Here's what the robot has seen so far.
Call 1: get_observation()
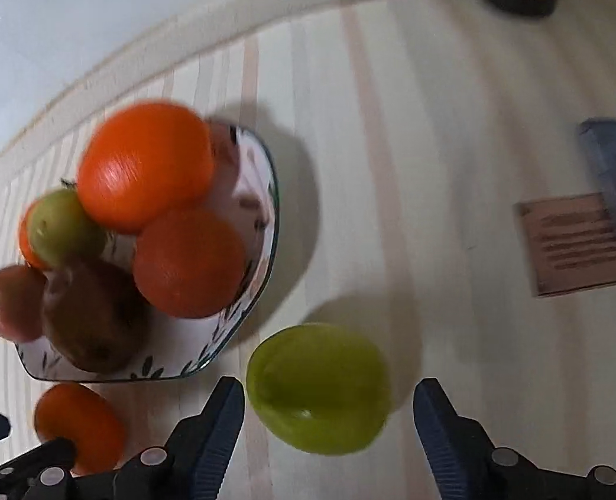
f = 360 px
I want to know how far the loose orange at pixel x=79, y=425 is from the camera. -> 16.4 centimetres.
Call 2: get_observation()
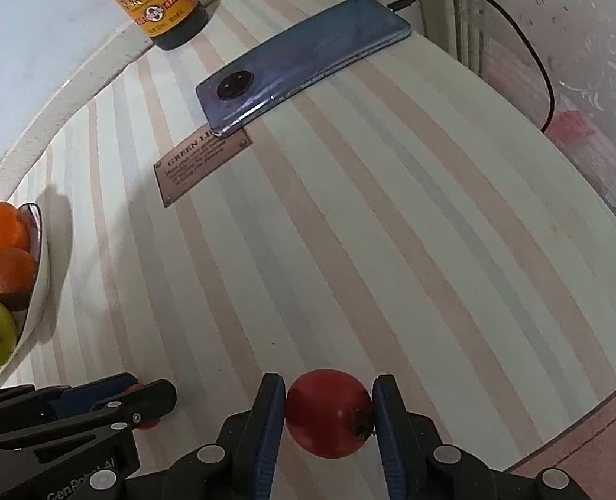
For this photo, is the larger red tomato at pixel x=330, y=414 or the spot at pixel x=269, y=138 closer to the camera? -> The larger red tomato at pixel x=330, y=414.
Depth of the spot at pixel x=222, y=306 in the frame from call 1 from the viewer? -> 16.4 centimetres.
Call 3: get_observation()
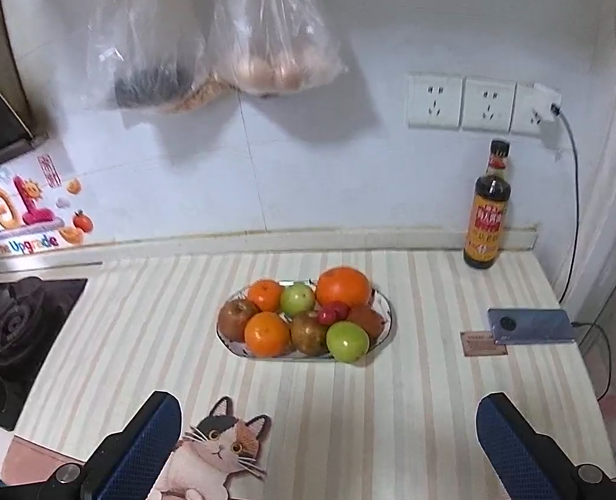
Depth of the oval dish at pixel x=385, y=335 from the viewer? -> 51.8 centimetres.
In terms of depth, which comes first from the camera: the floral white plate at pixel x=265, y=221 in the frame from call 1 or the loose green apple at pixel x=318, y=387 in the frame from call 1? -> The loose green apple.
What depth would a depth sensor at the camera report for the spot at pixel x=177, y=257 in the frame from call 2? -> 22.0 centimetres.
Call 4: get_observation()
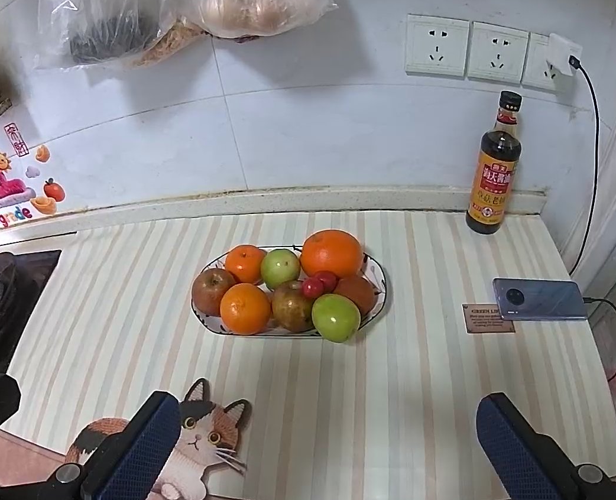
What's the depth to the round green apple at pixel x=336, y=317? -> 41.4 centimetres.
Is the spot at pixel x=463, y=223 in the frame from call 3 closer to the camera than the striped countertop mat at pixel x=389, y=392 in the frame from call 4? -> No.
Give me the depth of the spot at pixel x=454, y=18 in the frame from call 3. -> 43.0 centimetres.
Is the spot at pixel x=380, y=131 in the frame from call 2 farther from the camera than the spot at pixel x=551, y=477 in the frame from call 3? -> Yes.
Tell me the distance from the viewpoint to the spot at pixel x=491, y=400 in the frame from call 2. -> 13.4 centimetres.
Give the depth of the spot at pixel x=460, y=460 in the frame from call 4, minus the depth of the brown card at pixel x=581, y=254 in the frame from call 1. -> 19.0 centimetres.
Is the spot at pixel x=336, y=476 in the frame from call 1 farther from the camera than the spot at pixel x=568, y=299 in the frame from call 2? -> Yes.
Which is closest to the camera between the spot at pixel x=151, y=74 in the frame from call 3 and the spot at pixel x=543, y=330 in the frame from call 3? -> The spot at pixel x=151, y=74 in the frame from call 3.
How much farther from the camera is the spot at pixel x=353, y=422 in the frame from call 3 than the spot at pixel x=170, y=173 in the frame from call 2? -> 19.5 centimetres.
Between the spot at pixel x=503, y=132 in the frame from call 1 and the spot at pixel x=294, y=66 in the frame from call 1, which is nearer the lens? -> The spot at pixel x=503, y=132 in the frame from call 1.
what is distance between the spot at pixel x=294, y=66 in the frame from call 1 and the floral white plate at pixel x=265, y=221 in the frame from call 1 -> 14.2 centimetres.
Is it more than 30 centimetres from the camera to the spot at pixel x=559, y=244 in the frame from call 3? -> Yes.
